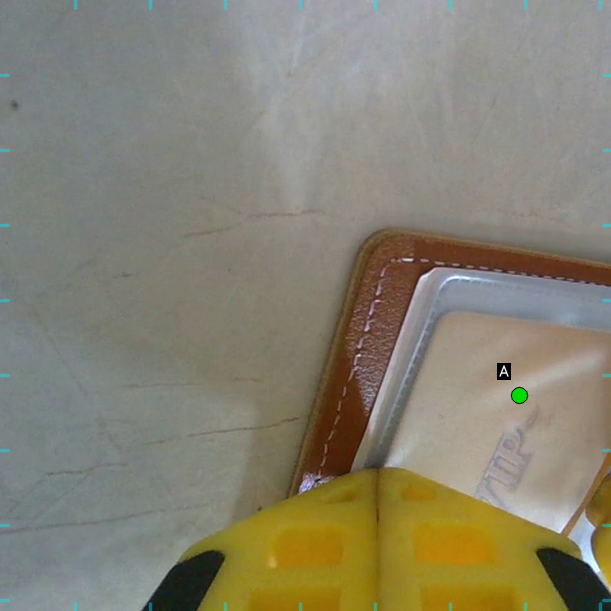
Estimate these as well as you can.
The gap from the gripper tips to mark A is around 3.3cm.
